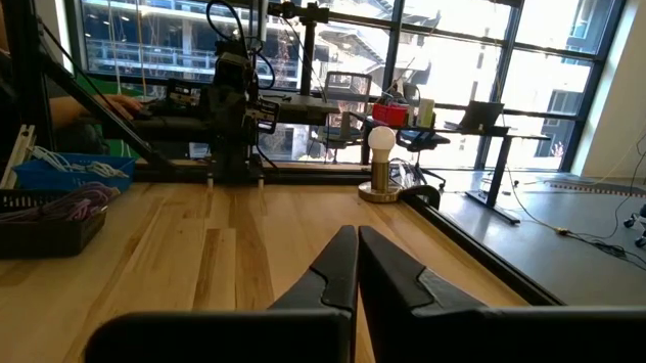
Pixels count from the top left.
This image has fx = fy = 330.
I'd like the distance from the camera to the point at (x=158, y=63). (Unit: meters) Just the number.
3.19
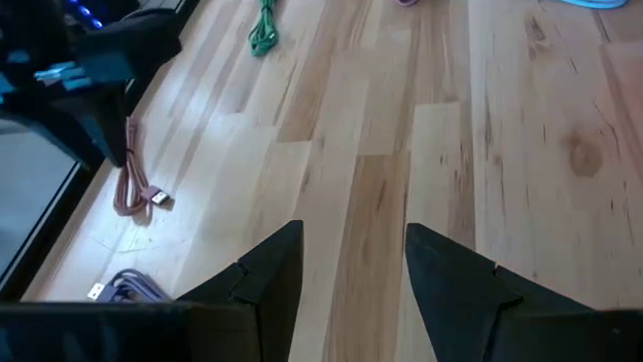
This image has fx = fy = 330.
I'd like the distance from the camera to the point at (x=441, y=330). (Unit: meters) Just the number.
0.08
